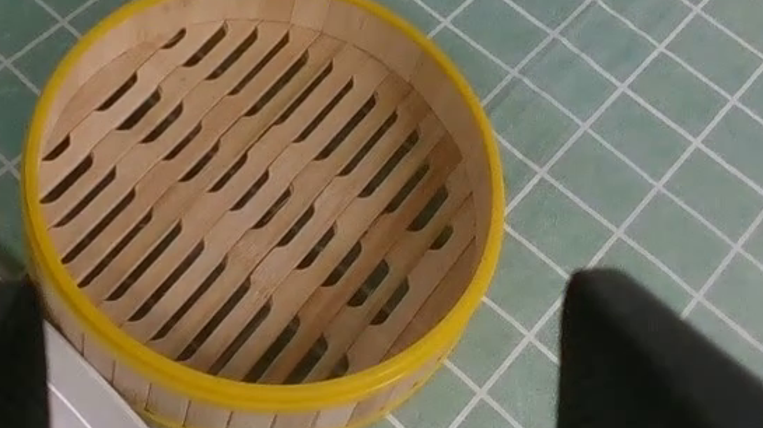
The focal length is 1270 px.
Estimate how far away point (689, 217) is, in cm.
66.7
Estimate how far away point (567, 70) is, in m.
0.712
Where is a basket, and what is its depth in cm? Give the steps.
Location: (261, 199)
Edge pixels: (98, 26), (425, 385)
Size in pixels = √((425 − 98)² + (385 − 26)²) = 486 px
Real size ≈ 22.8 cm
Depth = focal length × real size / size in pixels = 1270 × 22.8 / 486 = 59.6 cm
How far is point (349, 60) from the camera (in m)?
0.667
